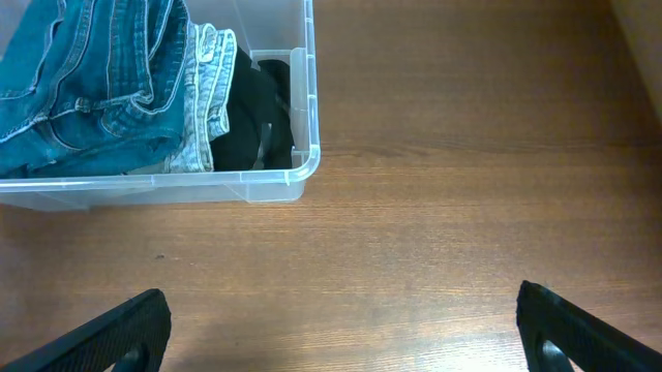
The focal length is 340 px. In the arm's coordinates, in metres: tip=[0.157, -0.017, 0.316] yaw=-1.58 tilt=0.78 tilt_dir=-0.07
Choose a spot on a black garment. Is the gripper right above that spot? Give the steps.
Black garment: pixel (253, 130)
Spot straight below the gripper: (312, 307)
Error right in the image ≈ -0.072 m
Error up in the image ≈ 0.187 m
Image right, in the arm's axes = (cos(yaw), sin(yaw)) = (cos(-1.58), sin(-1.58)) = (-0.009, -1.000)
Image up, in the arm's axes = (-sin(yaw), cos(yaw)) = (1.000, -0.009)
Move = error right * image right + error up * image up = -0.072 * (-0.009, -1.000) + 0.187 * (1.000, -0.009) = (0.188, 0.070) m
New position = tip + move = (0.157, -0.017) + (0.188, 0.070) = (0.345, 0.053) m
Length of the move = sqrt(0.188^2 + 0.070^2) = 0.201 m
Lined up (within 0.02 m)? 0.201 >= 0.02, so no
